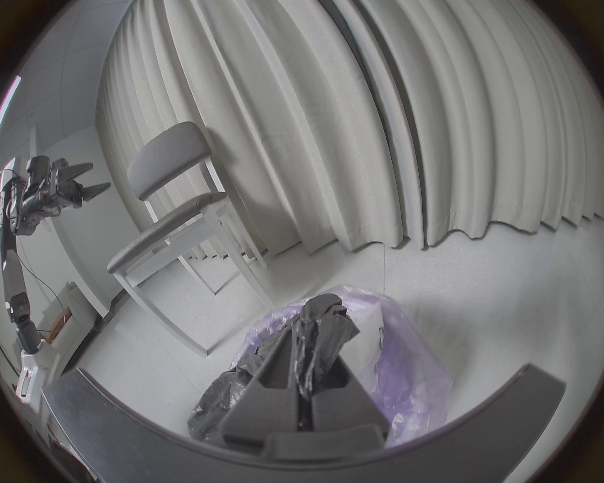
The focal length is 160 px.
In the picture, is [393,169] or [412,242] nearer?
[393,169]

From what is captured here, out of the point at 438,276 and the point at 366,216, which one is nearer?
the point at 438,276

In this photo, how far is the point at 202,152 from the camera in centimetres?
55.4

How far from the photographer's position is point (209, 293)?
32.68 inches

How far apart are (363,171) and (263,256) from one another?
0.710m

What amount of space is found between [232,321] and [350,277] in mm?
495

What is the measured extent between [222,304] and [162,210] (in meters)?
1.002

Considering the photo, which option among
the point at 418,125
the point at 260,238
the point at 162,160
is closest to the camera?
the point at 418,125

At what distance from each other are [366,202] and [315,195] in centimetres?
21.7

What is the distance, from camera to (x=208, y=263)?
1.231 m

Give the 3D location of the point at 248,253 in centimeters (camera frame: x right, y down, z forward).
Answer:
(-30.2, 6.7, 90.2)

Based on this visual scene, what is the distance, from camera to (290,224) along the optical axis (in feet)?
2.744

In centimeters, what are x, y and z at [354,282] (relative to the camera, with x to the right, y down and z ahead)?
(18.5, 14.2, 53.7)

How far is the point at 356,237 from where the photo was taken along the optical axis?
626 mm

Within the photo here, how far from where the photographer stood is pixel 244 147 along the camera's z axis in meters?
0.635

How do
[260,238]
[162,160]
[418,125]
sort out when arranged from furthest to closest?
[260,238] → [162,160] → [418,125]

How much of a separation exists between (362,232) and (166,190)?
4.376 feet

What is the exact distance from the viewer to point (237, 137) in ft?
1.995

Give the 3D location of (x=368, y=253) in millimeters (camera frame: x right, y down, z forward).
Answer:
(272, 50, 628)

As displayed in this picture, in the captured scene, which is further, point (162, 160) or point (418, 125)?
point (162, 160)

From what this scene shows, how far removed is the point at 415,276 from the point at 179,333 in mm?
783

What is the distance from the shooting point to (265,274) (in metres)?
0.788

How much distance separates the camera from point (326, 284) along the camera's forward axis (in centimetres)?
58.2
